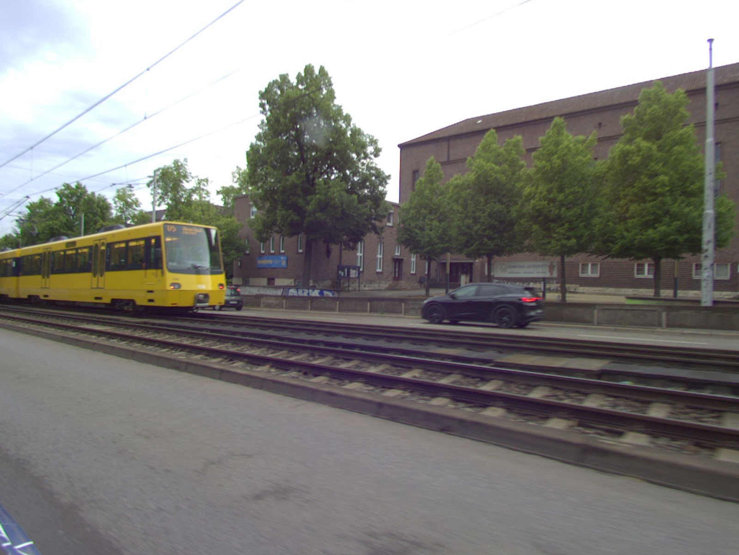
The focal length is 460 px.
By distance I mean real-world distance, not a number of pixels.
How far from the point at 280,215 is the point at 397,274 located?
64.9 feet

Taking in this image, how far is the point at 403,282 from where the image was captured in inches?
1850

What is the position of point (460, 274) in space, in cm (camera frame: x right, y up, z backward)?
(1005, 37, -5189)

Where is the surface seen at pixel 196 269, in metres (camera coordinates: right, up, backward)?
(-5.97, 0.27, -15.73)

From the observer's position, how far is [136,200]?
5555 cm

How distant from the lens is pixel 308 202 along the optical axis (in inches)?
1166

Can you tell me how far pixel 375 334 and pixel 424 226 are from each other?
20.7 metres

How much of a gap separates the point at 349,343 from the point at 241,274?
8956 mm

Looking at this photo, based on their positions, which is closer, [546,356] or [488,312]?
[546,356]

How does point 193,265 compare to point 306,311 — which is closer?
point 193,265

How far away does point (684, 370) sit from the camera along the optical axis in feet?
20.9

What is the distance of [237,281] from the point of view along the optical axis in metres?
16.9

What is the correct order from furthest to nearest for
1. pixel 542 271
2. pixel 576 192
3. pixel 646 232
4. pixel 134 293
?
1. pixel 542 271
2. pixel 576 192
3. pixel 646 232
4. pixel 134 293

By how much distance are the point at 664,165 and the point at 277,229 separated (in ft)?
80.6

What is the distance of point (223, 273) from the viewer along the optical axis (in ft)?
53.5

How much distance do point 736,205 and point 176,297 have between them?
83.2 feet

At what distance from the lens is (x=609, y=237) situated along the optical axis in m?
25.3

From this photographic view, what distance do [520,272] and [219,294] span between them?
2049cm

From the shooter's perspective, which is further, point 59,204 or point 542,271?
point 59,204

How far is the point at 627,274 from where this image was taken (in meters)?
41.5

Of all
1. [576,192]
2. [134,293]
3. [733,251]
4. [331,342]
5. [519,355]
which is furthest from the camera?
[733,251]

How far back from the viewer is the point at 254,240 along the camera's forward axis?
3346 cm

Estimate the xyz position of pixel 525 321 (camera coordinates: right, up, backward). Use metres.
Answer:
(5.25, -1.43, -15.84)
